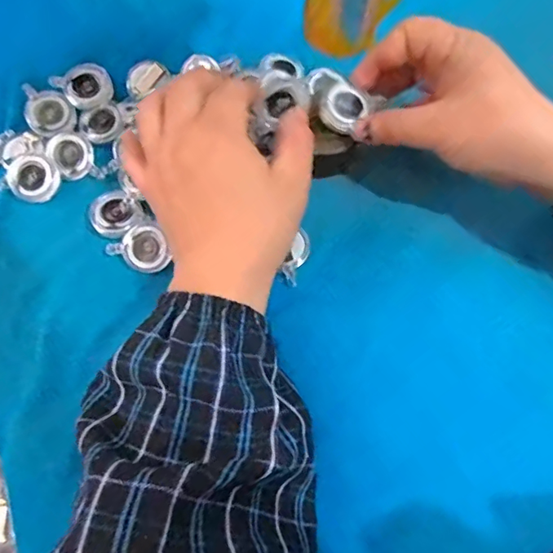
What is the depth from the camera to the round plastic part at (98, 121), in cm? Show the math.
Opposite edges: (80, 131), (122, 116)
Actual size parallel to the image plane ~ 3.0 cm
Apparent size = sqrt((122 - 80)**2 + (131 - 116)**2) = 45 px
Focal length ~ 490 px
Depth = focal length * actual size / apparent size = 490 * 3.0 / 45 = 32.7 cm
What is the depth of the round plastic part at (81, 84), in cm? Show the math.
Opposite edges: (49, 79), (113, 96)
Actual size parallel to the image plane ~ 4.5 cm
Apparent size = sqrt((113 - 49)**2 + (96 - 79)**2) = 66 px
Depth = focal length * actual size / apparent size = 490 * 4.5 / 66 = 33.4 cm
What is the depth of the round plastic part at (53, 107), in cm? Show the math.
Opposite edges: (23, 111), (76, 111)
Actual size parallel to the image plane ~ 3.6 cm
Apparent size = 76 - 23 = 53 px
Depth = focal length * actual size / apparent size = 490 * 3.6 / 53 = 33.3 cm
